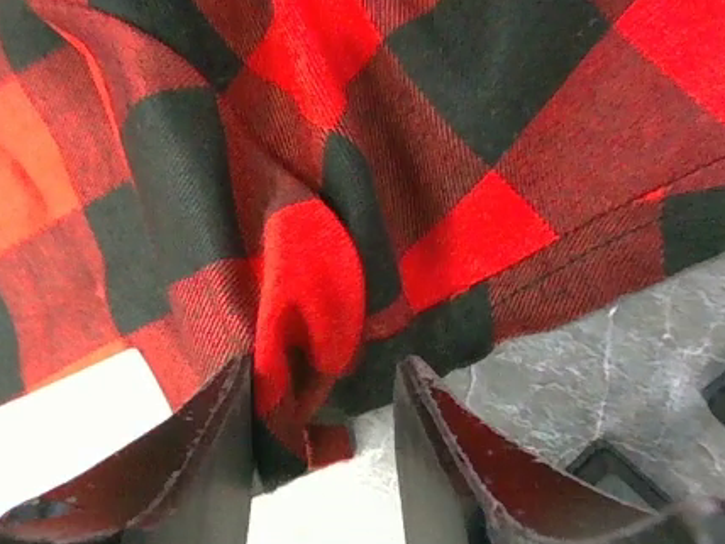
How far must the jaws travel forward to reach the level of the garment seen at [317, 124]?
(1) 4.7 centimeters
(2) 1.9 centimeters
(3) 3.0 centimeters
(1)
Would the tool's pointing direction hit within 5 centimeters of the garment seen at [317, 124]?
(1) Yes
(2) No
(1)
